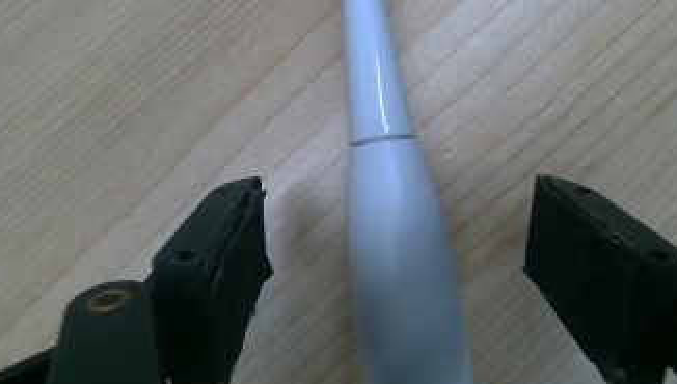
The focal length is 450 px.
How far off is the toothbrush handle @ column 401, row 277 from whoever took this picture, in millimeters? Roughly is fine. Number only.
94
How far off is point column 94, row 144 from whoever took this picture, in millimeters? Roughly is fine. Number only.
129
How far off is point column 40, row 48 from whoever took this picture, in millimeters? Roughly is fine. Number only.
132
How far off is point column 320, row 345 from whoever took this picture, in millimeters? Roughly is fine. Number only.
118
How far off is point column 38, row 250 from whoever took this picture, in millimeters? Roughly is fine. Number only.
130
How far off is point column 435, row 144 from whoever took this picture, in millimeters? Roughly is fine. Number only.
116
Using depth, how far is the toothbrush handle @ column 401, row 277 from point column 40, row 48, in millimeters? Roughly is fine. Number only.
123
